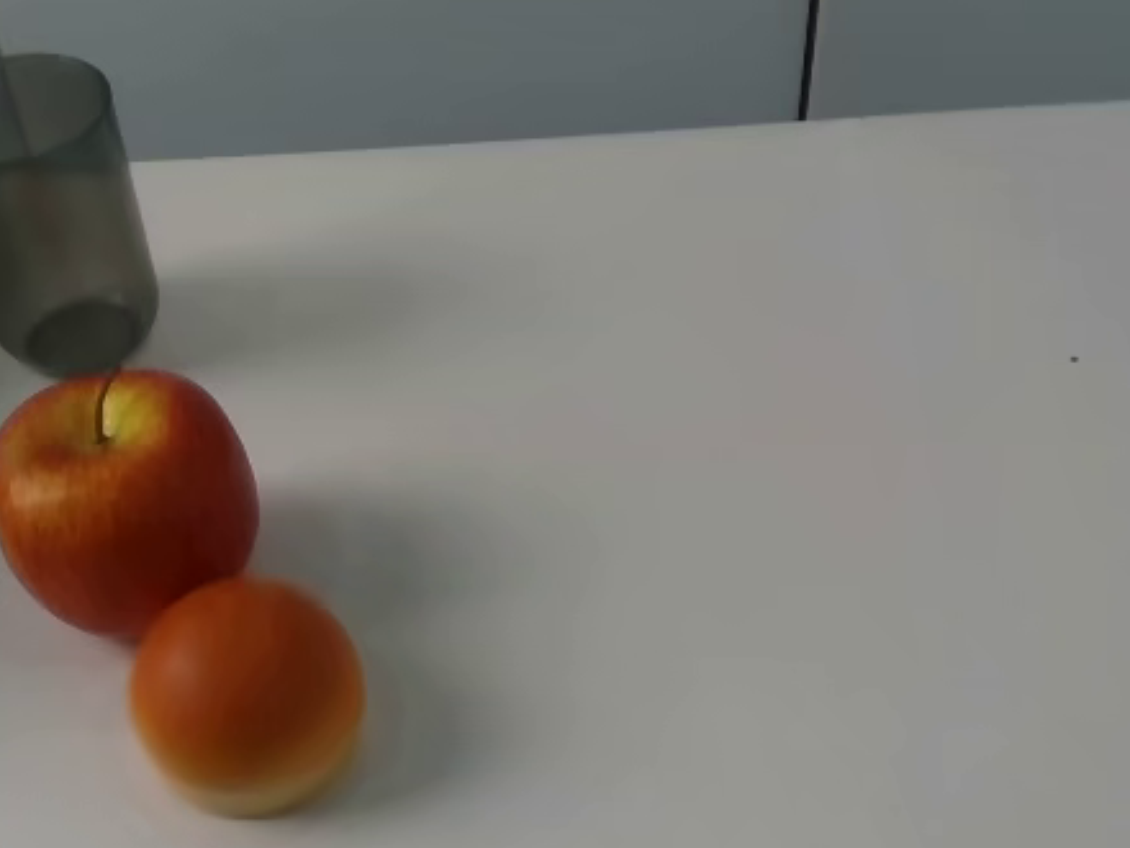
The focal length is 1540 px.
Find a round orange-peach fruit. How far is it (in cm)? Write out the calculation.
Pixel: (247, 697)
Opposite edges: (185, 600), (314, 794)
Apparent size = √((314 − 185)² + (794 − 600)²) = 233 px
Real size ≈ 6.5 cm
Depth = focal length × real size ÷ apparent size = 1540 × 6.5 ÷ 233 = 43.0 cm
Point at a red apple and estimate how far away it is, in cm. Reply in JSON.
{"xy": [121, 497], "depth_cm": 43.4}
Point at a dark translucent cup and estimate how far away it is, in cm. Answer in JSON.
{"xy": [34, 209], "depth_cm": 51.9}
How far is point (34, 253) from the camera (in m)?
0.532
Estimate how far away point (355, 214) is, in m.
0.626
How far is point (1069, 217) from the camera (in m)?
0.585
